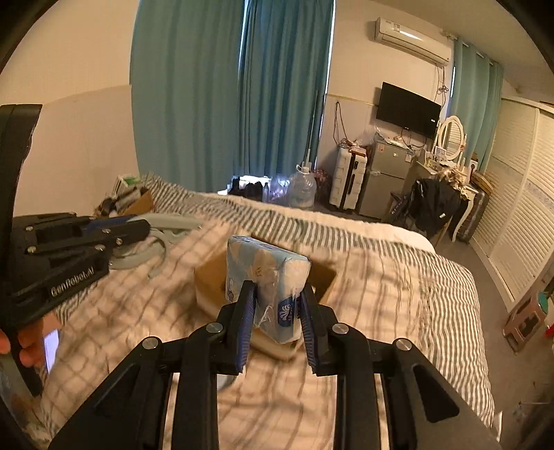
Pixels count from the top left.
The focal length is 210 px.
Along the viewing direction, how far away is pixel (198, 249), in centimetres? 51.4 centimetres
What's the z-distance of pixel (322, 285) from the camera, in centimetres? 43.9 centimetres
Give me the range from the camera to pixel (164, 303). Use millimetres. 405 millimetres
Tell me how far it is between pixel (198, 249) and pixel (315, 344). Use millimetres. 492 millimetres
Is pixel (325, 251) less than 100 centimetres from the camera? yes
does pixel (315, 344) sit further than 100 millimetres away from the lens no
